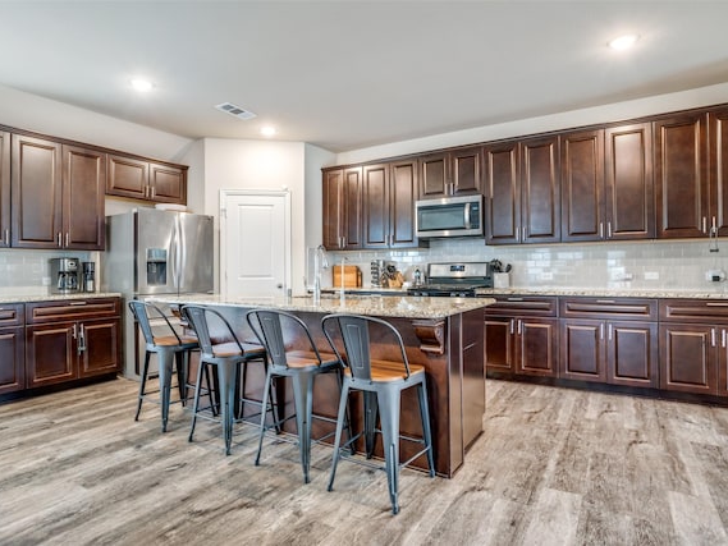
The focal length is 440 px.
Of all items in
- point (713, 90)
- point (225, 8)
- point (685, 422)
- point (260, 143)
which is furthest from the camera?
point (260, 143)

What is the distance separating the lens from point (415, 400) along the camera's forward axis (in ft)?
8.20

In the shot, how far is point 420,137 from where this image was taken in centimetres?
540

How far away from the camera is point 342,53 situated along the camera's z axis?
129 inches

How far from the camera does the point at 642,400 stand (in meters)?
3.74

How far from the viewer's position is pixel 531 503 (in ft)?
6.97

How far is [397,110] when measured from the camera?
4.46 meters

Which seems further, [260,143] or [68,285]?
[260,143]

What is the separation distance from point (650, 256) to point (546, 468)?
9.02 ft

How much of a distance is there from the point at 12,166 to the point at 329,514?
4083 mm

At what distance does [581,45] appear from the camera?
3152 millimetres

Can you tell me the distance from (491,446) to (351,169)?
3.79 m

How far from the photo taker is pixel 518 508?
6.83ft

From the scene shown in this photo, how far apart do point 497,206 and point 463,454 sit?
2.82 meters

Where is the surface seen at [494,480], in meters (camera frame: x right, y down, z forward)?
(0.70, 1.10, 2.36)

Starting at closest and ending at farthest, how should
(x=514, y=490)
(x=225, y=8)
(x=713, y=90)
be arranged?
(x=514, y=490) → (x=225, y=8) → (x=713, y=90)

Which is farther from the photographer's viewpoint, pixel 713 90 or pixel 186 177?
pixel 186 177

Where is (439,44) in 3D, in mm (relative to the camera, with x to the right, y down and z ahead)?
(535, -1623, 3137)

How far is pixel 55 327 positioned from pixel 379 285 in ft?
11.1

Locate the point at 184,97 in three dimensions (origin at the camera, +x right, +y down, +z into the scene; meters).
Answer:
(-1.64, -1.61, 4.04)

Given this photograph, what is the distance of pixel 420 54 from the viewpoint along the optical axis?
3282mm

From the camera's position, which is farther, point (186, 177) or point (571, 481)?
point (186, 177)

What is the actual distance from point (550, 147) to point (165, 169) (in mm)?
4247
